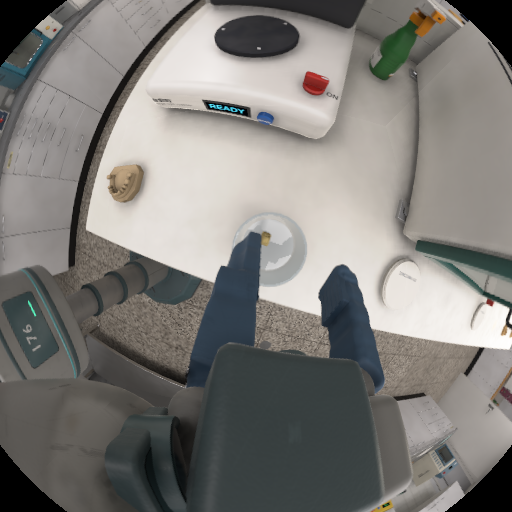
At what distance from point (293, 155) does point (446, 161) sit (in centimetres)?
24.5

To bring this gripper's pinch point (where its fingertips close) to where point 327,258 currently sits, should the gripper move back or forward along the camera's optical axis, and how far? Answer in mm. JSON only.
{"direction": "forward", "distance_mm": 129}

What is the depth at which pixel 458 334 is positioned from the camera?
1.005ft

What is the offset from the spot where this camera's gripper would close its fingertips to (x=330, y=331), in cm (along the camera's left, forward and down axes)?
(-4.9, -3.6, 5.4)

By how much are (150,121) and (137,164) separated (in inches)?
3.31

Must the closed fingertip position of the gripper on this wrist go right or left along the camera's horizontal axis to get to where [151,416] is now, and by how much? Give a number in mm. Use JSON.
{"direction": "left", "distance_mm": 21}

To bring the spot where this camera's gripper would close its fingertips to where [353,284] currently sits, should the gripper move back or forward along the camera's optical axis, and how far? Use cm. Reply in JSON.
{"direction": "back", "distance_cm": 2.3}

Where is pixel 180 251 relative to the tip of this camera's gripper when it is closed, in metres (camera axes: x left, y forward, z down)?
(0.118, 0.133, -0.004)

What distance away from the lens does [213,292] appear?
0.084 meters

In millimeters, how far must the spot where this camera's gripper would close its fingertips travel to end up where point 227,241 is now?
137

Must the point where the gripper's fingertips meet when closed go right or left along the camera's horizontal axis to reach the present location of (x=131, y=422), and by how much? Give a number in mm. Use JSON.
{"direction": "left", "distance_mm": 23}

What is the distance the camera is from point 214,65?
0.157 metres

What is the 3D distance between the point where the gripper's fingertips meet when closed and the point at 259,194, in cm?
14.3

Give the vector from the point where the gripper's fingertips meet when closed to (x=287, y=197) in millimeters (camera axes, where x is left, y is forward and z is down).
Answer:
(-45, 115, -81)

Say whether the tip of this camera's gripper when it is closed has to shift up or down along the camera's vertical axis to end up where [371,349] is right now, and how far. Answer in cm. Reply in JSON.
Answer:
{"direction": "down", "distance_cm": 5.0}

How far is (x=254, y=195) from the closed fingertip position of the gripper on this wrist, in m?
0.143

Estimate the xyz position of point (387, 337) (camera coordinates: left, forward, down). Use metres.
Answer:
(-1.145, 1.290, 0.710)

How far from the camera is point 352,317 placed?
0.098 metres

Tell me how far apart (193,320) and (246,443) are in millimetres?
1428

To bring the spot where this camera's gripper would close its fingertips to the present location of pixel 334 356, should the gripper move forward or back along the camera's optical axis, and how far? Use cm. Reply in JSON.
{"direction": "back", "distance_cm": 5.7}
